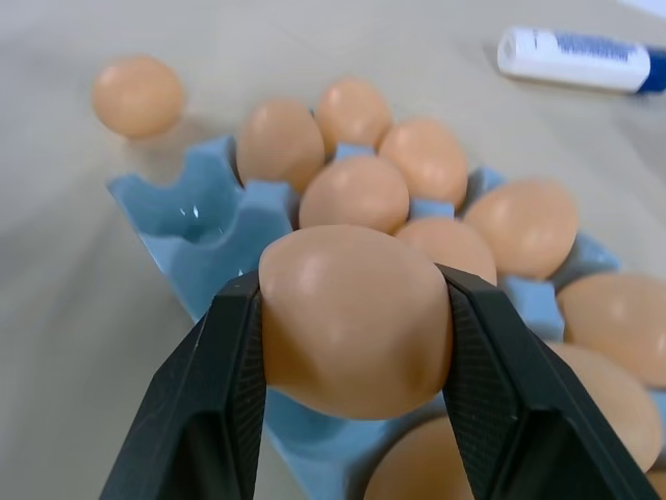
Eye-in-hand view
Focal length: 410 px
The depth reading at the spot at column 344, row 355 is 8 centimeters.
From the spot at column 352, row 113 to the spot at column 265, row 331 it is 16 centimeters.
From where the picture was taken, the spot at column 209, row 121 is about 27 centimeters away.
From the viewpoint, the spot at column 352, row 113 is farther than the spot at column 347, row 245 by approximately 13 centimeters.
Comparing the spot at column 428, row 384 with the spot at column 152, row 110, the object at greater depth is the spot at column 152, row 110.
